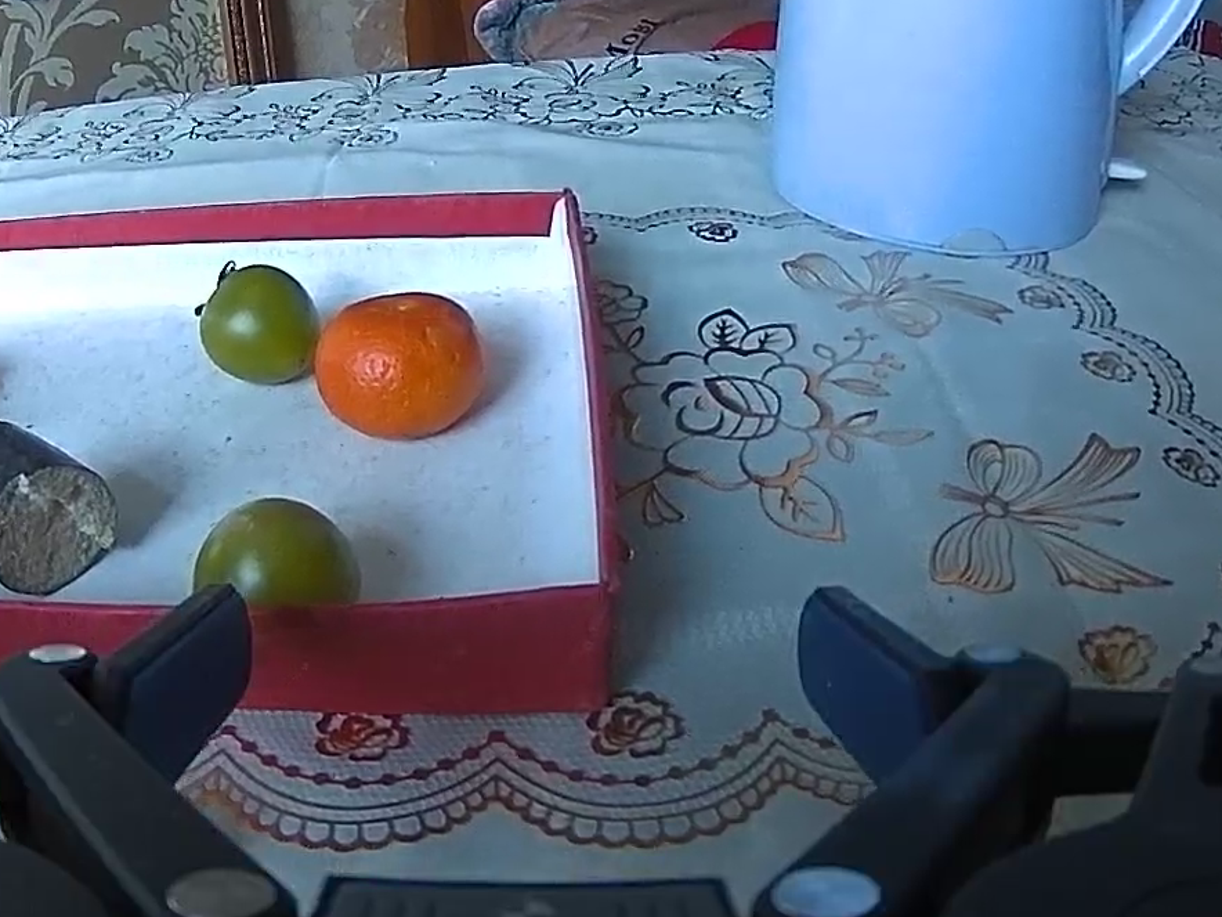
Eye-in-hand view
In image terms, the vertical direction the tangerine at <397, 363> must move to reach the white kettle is up.
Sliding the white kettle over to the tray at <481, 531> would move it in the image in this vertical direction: down.
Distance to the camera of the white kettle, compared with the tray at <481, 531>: farther.
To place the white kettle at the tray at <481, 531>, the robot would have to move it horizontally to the left in the image.
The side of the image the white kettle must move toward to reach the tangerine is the left.
